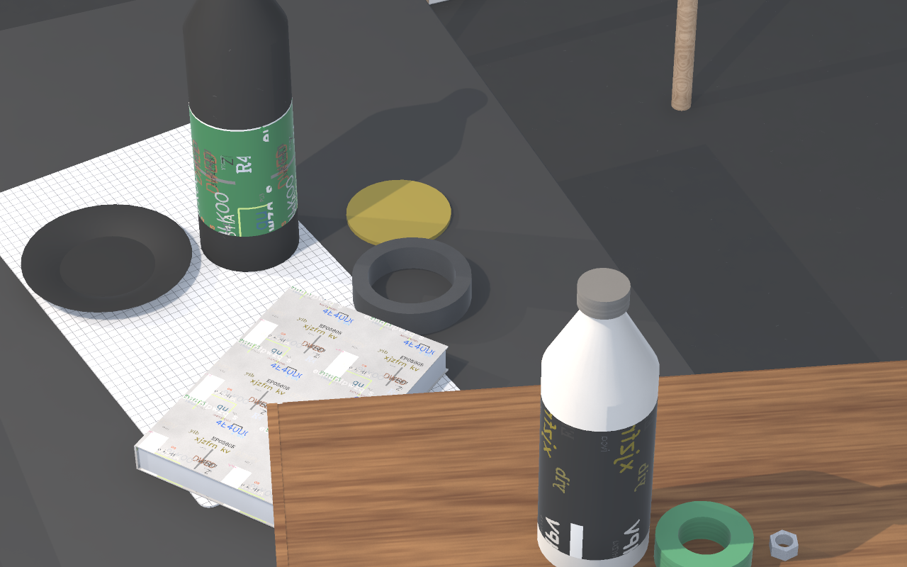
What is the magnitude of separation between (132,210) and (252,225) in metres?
0.138

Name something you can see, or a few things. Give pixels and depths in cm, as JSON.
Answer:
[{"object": "plate", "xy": [106, 258], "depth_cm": 232.7}, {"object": "book", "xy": [279, 369], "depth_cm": 218.0}]

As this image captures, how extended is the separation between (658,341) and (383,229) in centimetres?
27.9

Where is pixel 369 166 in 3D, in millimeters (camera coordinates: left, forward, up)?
(78, 2437, 108)

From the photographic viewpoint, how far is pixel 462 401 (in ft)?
5.613

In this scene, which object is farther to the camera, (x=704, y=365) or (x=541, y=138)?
(x=541, y=138)

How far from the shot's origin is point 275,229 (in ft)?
7.546

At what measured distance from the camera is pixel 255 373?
7.143 ft

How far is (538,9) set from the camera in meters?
3.951

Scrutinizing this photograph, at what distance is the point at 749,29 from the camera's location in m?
3.909

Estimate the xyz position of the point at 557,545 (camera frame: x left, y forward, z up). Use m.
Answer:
(-0.062, 1.585, -0.157)

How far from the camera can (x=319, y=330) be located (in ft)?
7.276

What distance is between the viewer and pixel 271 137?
2.237 meters

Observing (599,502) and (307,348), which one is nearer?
(599,502)

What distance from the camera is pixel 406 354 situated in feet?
7.198

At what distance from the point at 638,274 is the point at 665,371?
125.9cm

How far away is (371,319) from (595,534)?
69.0 cm
